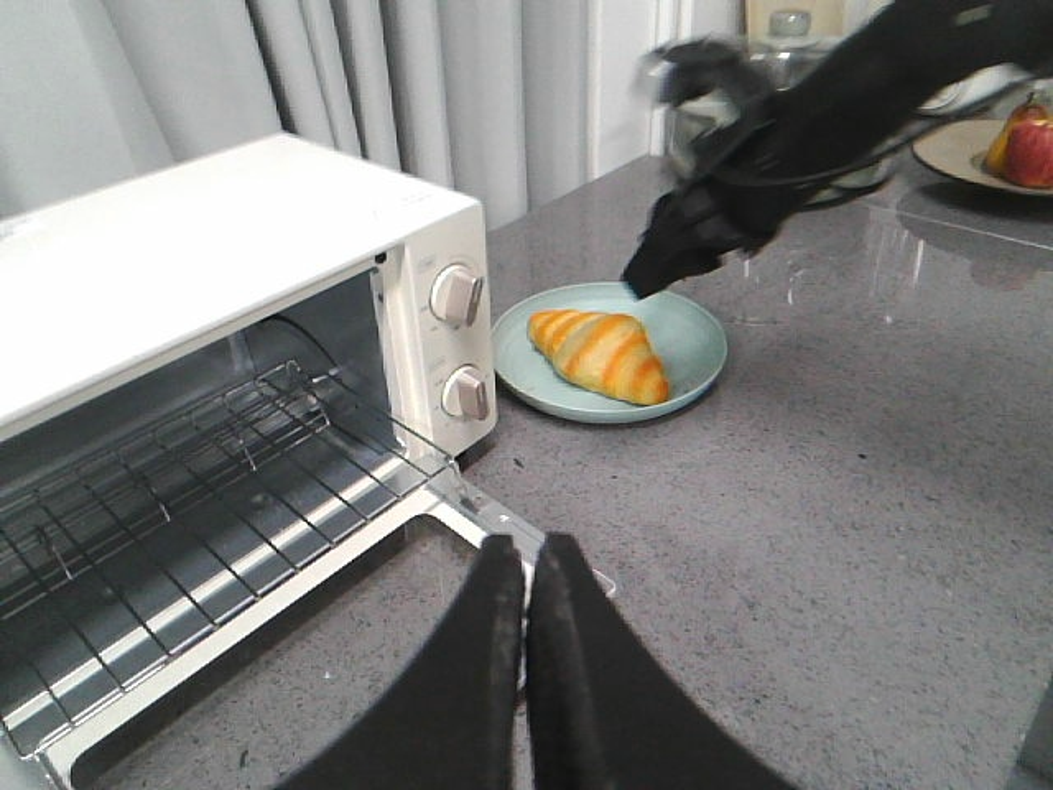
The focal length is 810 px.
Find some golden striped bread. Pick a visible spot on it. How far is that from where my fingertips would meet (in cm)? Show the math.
Where the fingertips would meet: pixel (524, 593), depth ≈ 11.6 cm
Golden striped bread: pixel (601, 353), depth ≈ 63.5 cm
Forward = object depth − fingertip depth = 63.5 − 11.6 = 51.9 cm
Right of the fingertips ≈ 5.8 cm
Down from the fingertips ≈ -4.0 cm
Total distance = √(forward² + right² + down²) = √(51.9² + 5.8² + (-4.0)²) = 52.4 cm
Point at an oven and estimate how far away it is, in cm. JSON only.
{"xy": [247, 394], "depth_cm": 59.2}
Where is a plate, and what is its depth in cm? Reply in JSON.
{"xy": [688, 341], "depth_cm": 70.2}
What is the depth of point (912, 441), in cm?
59.0
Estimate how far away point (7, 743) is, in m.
0.372
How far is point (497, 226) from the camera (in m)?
0.951
